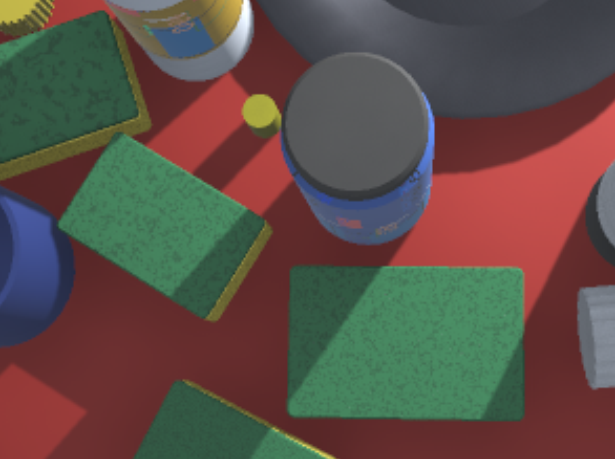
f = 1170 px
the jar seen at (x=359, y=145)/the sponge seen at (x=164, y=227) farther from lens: The sponge
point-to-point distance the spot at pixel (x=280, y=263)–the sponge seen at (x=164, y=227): 6 centimeters
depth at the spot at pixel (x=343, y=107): 46 centimeters
